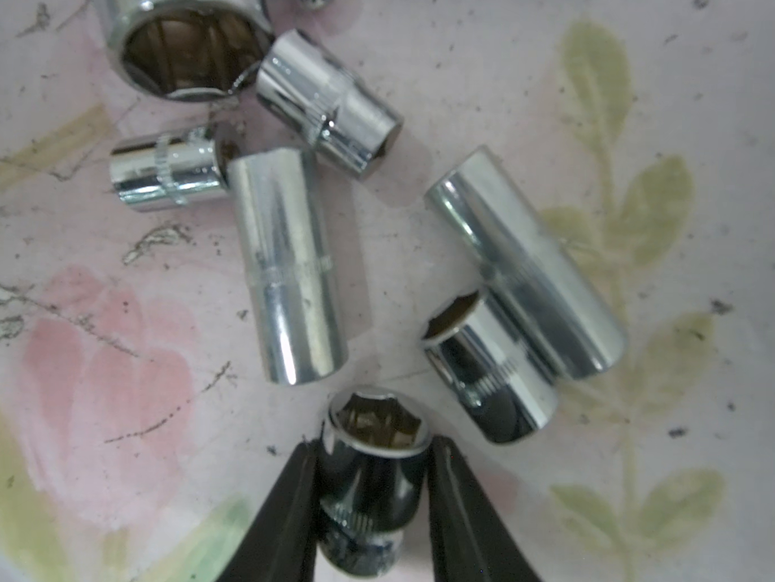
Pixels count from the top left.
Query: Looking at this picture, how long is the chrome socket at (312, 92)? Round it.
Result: Estimated 3 centimetres.
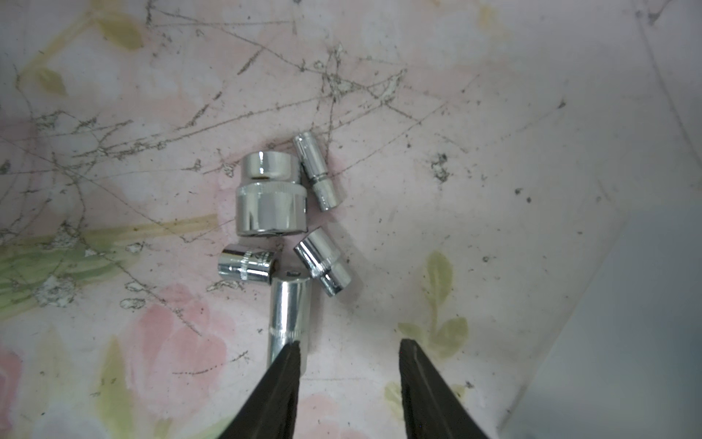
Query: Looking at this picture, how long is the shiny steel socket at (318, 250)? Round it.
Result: Estimated 3 centimetres.
